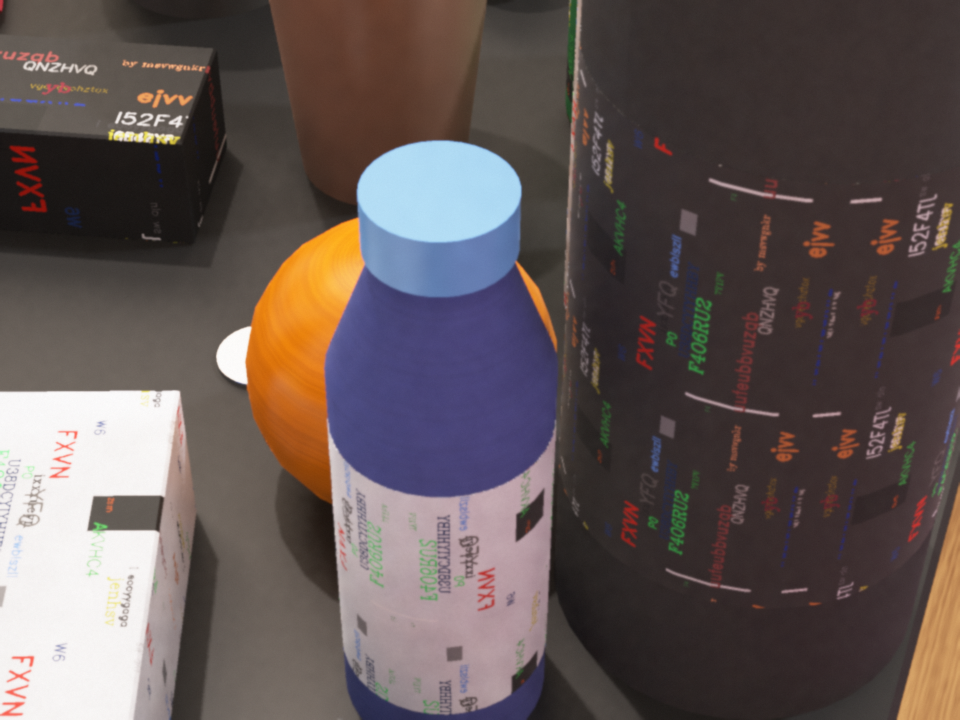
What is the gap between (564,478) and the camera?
1.414ft

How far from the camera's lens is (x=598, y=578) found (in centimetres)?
42.9

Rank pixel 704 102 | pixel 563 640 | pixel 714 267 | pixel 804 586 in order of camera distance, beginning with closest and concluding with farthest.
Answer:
pixel 704 102, pixel 714 267, pixel 804 586, pixel 563 640

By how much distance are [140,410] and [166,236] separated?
0.400 feet

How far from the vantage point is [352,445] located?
37.1 cm

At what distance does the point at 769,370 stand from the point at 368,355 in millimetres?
76

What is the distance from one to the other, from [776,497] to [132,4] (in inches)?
14.04

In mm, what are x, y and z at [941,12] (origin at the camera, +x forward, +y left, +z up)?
(307, -75, 56)

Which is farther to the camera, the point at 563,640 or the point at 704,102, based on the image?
the point at 563,640

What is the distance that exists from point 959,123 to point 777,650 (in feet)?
0.460

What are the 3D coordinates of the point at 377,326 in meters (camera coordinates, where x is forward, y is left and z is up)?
(0.355, 0.019, 0.006)

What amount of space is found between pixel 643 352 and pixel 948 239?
6.3cm

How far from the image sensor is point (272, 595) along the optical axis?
0.461 metres

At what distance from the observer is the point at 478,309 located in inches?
13.82

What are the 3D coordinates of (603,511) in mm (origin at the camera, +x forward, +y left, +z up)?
(413, -27, -33)

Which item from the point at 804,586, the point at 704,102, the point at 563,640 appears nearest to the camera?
the point at 704,102

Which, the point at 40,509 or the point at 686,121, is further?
the point at 40,509

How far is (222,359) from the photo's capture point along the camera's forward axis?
0.520 m

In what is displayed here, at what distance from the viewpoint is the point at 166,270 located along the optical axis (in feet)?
1.805

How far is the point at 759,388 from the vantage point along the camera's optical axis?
14.34 inches

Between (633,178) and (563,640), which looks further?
(563,640)

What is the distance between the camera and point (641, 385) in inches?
14.93

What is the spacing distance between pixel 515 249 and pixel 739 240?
0.041 metres
